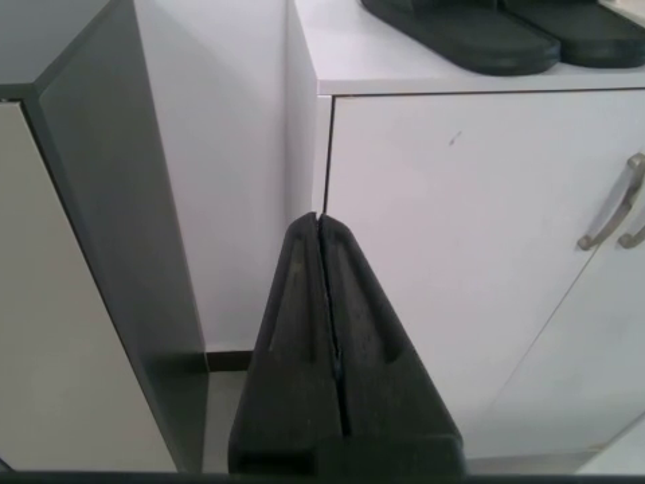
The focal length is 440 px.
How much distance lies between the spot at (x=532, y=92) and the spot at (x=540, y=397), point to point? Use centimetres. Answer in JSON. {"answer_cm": 43.2}
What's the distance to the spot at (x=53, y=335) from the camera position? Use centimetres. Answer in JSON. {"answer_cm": 36.9}
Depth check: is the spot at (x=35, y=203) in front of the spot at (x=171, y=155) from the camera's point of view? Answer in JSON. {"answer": true}
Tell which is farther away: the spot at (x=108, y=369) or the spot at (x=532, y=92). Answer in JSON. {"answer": "spot at (x=108, y=369)"}
